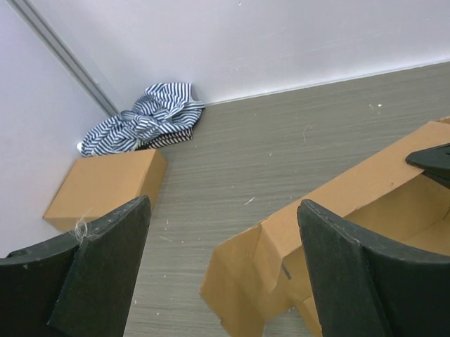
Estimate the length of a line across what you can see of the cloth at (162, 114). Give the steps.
Real size ≈ 29.8 cm
Edges: (99, 123), (203, 109)
Apparent size = √((203 - 99)² + (123 - 109)²) = 105 px
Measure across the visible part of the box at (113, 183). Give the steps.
Real size ≈ 28.9 cm
Edges: (52, 200), (165, 169)
Apparent size = √((165 - 52)² + (200 - 169)²) = 117 px
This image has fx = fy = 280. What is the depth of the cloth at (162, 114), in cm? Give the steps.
Distance = focal length · real size / apparent size = 280 · 29.8 / 105 = 79.5 cm
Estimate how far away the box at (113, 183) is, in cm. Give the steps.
Distance = focal length · real size / apparent size = 280 · 28.9 / 117 = 69.2 cm
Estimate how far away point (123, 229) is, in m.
0.112
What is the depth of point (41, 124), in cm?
66.9
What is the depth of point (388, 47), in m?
0.631
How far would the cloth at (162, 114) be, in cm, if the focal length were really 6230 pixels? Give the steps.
Distance = focal length · real size / apparent size = 6230 · 29.8 / 105 = 1768.1 cm
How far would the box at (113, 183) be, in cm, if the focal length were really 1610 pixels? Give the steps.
Distance = focal length · real size / apparent size = 1610 · 28.9 / 117 = 397.7 cm
